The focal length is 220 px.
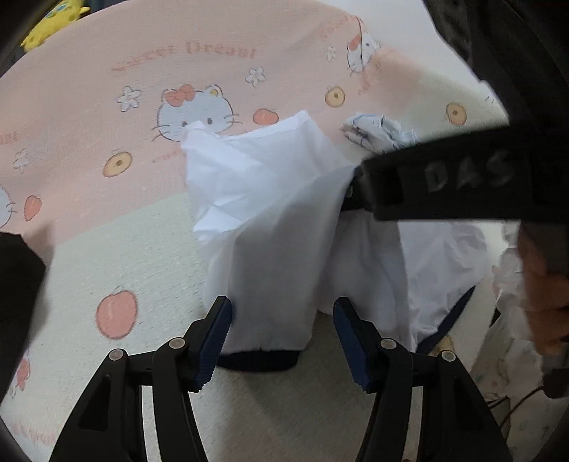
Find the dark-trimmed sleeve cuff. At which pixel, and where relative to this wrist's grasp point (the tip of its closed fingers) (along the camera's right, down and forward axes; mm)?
(258, 361), offset (-18, 55, 15)

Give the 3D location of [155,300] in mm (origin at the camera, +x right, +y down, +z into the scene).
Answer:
(-121, 56, 179)

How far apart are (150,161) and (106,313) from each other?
0.29 metres

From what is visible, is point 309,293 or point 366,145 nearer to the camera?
point 309,293

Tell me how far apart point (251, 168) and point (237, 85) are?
0.27 metres

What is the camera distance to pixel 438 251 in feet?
0.74

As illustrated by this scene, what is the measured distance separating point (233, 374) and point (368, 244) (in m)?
0.14

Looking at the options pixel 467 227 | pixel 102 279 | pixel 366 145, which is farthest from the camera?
pixel 366 145

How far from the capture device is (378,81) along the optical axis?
44.4 cm

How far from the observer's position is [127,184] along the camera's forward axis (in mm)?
294

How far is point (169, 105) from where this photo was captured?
343 millimetres

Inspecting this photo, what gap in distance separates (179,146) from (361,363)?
44.5 cm

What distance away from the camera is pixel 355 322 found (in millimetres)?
91

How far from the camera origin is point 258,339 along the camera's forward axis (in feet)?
0.44

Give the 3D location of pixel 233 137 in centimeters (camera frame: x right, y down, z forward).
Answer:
(-9.6, -20.4, 38.5)

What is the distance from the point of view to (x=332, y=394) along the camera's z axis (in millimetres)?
136

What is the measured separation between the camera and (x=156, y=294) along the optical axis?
18.3cm

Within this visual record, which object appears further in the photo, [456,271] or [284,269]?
[456,271]
